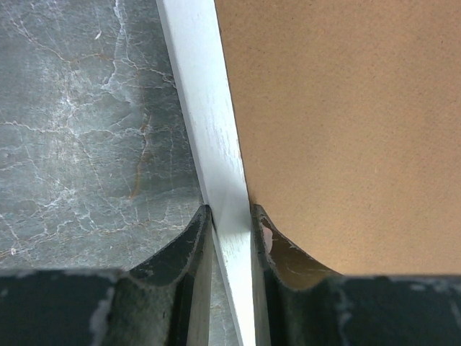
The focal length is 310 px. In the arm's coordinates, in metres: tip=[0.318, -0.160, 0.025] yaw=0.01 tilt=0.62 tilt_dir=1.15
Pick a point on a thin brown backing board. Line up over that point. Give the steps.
Thin brown backing board: at (385, 86)
Where the gripper would land: (222, 198)
Error right in the image ~ 0.081 m
Error up in the image ~ 0.057 m
Image right, in the arm's axes = (cos(yaw), sin(yaw)) = (cos(0.01), sin(0.01)) = (1.000, 0.010)
Image up, in the arm's axes = (-sin(yaw), cos(yaw)) = (-0.010, 1.000)
Move = error right * image right + error up * image up = 0.081 * (1.000, 0.010) + 0.057 * (-0.010, 1.000) = (0.080, 0.058) m
New position = tip + move = (0.318, -0.160) + (0.080, 0.058) = (0.398, -0.102) m
Distance to move = sqrt(0.080**2 + 0.058**2) = 0.099 m
Lined up before moving (within 0.02 m)? 0.099 >= 0.02, so no
